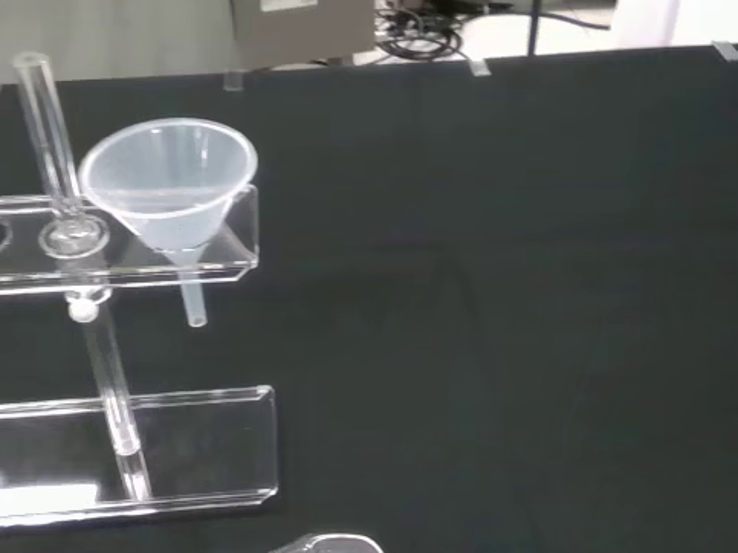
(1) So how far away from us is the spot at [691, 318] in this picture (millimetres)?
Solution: 731
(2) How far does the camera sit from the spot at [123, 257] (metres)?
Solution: 0.489
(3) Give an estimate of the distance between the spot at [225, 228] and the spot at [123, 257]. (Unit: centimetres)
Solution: 5.6
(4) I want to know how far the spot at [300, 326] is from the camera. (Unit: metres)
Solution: 0.716
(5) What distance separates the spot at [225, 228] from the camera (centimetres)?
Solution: 50.0
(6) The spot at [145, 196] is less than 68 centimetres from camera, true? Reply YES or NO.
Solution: YES
